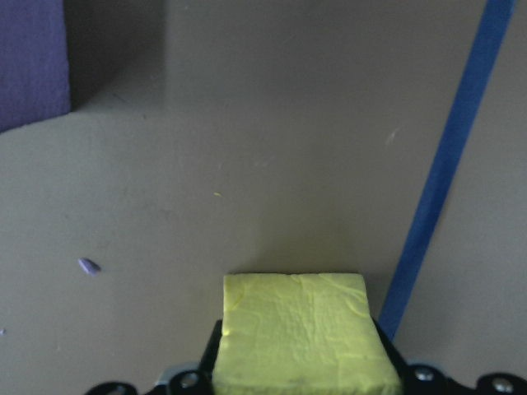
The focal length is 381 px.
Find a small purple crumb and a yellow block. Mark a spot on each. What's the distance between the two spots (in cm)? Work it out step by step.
Small purple crumb: pixel (89, 264), depth ≈ 16.4 cm
Yellow block: pixel (301, 329), depth ≈ 13.2 cm
Offset in the image plane ≈ 9.0 cm
Depth offset = 16.4 - 13.2 = 3.2 cm
Straight-line distance = √(offset in the image plane² + depth offset²) = √(9.0² + 3.2²) = 9.6 cm
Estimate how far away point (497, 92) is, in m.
0.14
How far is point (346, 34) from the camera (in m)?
0.14
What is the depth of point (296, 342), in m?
0.13
